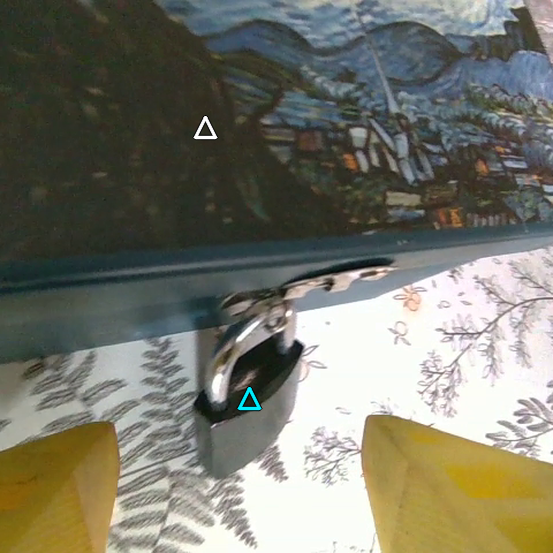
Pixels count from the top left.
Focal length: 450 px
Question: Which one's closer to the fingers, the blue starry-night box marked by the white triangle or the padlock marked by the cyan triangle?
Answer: the padlock

